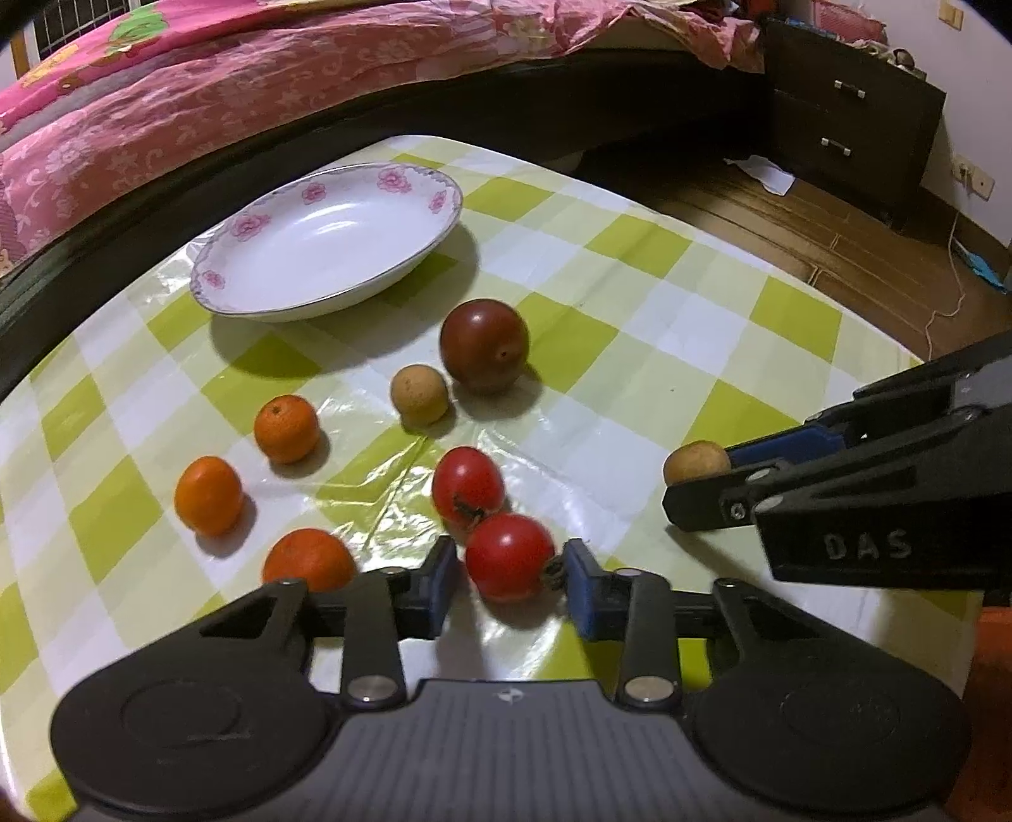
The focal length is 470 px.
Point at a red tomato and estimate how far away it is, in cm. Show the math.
Position in the image: (510, 555)
Edges: (489, 600), (523, 515)
Apparent size = √((523 − 489)² + (600 − 515)²) = 92 px
Actual size ≈ 2.9 cm
Depth = focal length × actual size ÷ apparent size = 470 × 2.9 ÷ 92 = 14.8 cm
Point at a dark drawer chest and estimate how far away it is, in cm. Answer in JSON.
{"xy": [848, 121], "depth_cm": 80.1}
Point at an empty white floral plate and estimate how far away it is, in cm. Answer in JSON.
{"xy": [329, 238], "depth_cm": 29.2}
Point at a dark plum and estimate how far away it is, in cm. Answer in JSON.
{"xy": [484, 345], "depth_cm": 19.2}
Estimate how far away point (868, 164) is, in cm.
84.0
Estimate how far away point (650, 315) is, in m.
0.245
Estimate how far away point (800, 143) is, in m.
0.956
